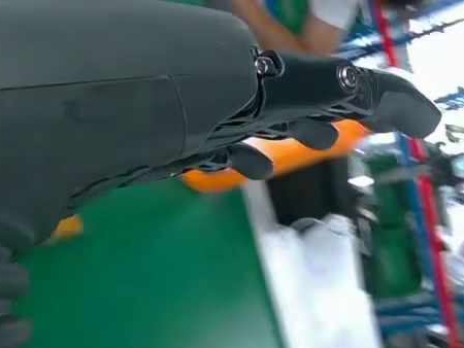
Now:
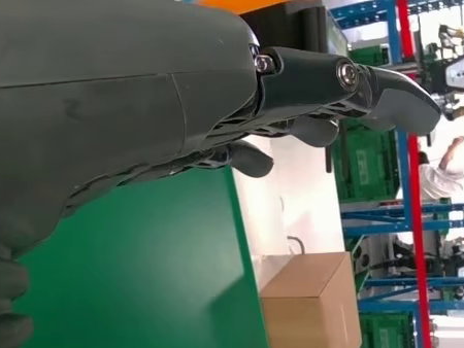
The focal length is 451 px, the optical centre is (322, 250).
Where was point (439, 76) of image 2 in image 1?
[447, 169]
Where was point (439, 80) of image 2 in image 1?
[448, 172]
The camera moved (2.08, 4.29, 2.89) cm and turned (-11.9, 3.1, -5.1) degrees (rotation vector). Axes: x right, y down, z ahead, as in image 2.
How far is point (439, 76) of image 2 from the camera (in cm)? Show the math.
Same point in image 1: (447, 169)
Lens distortion: small
Corrected for the turn = (447, 169) rotated by (11.9, -3.1, 5.1) degrees = (439, 80)
Shift in y = 80 - 76 = 4 px, too small to triangulate
Depth by eye ~ 341.6 cm
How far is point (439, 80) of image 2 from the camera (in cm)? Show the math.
Same point in image 1: (448, 172)
Lens distortion: small
Corrected for the turn = (448, 172) rotated by (11.9, -3.1, 5.1) degrees = (439, 84)
Shift in y = 84 - 80 = 4 px, too small to triangulate
Depth by eye ~ 343.4 cm
